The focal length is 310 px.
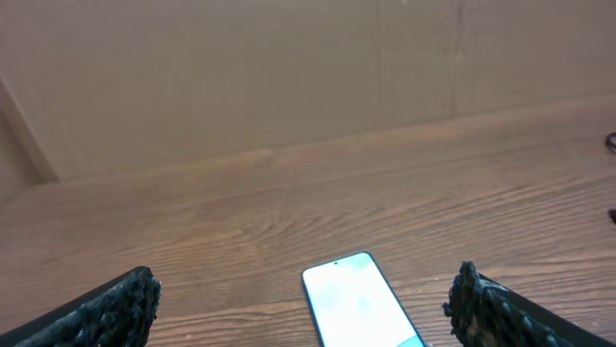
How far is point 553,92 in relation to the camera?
612 millimetres

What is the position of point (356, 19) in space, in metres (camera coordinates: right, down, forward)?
(0.082, -0.265, 0.536)

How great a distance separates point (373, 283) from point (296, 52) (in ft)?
1.382

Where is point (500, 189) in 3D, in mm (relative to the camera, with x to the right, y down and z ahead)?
(247, 20, 399)

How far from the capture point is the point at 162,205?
49.2cm

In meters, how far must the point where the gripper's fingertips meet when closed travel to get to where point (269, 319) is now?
0.216

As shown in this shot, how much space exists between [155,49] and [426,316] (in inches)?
22.39

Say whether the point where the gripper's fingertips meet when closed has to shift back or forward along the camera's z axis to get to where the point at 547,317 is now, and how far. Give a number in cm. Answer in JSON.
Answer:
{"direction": "back", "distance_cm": 3.0}

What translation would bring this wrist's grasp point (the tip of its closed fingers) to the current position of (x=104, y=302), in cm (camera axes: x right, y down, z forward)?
(-4.7, -0.3, -2.2)

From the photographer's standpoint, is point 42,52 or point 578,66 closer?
point 42,52

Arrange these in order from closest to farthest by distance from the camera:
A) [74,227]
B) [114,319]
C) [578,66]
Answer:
[114,319], [74,227], [578,66]

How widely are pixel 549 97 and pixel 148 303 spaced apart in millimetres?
768

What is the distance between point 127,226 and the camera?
45.7cm

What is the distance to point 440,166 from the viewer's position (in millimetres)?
468

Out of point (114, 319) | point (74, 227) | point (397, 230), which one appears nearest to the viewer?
point (114, 319)

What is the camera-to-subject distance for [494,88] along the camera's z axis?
60.2 cm

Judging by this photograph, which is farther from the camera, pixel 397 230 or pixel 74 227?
pixel 74 227

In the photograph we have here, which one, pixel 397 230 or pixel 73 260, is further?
pixel 73 260

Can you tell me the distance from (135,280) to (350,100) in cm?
55.5

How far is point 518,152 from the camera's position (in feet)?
1.541

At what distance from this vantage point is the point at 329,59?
1.846 ft

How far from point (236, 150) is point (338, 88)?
23.6 centimetres

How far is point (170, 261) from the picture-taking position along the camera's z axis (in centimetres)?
37.4

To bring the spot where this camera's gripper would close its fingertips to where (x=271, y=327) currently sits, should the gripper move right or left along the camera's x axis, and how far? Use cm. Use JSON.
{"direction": "left", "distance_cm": 3.2}

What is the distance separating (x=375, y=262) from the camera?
31.2cm

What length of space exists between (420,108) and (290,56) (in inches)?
10.64

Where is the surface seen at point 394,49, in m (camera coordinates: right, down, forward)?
(0.153, -0.224, 0.561)
